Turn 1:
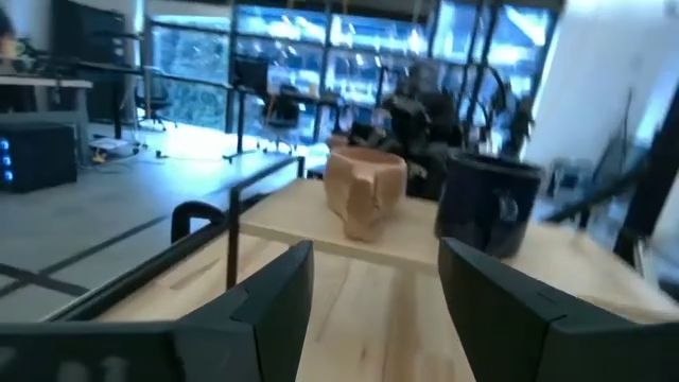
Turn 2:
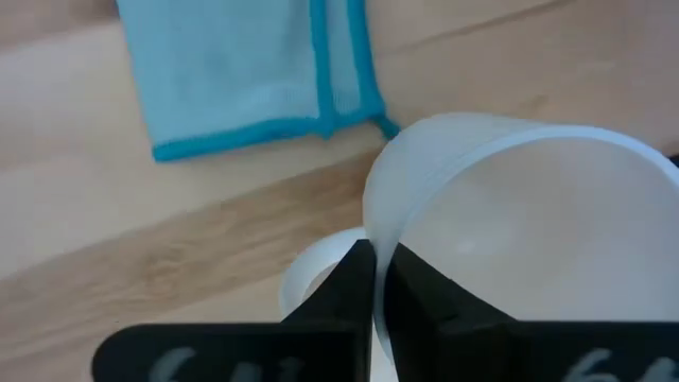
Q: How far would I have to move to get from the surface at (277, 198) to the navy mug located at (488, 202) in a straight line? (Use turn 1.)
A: 23.5 centimetres.
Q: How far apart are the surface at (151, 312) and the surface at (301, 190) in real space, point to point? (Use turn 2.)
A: 10.1 centimetres.
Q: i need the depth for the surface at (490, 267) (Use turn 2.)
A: 14.3 centimetres.
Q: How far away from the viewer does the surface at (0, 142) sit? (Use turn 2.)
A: 14.9 centimetres.
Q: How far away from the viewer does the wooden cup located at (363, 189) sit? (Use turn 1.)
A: 30.4 centimetres.
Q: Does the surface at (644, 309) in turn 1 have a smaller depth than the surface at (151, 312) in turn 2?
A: No.
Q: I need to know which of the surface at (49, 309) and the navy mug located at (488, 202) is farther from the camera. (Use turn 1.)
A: The surface at (49, 309).
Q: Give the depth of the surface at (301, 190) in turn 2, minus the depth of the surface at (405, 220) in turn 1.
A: -23.3 centimetres.
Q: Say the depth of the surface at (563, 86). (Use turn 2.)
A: 18.3 centimetres.
